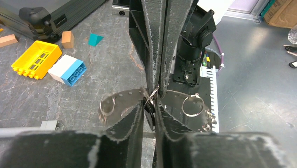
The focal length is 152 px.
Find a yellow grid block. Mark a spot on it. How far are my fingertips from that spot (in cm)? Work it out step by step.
Where the fingertips would meet: pixel (148, 103), depth ≈ 14.9 cm
Yellow grid block: pixel (35, 59), depth ≈ 41.4 cm
Ahead = object depth − fingertip depth = 41.4 − 14.9 = 26.5 cm
Right of the fingertips ≈ -31.8 cm
Down from the fingertips ≈ -8.8 cm
Distance = √(ahead² + right² + down²) = √(26.5² + (-31.8)² + (-8.8)²) = 42.3 cm
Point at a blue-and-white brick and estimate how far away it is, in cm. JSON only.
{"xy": [66, 69], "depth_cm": 36.8}
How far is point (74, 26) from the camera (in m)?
0.502
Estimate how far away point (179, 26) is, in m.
0.109
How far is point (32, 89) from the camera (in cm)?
36.9
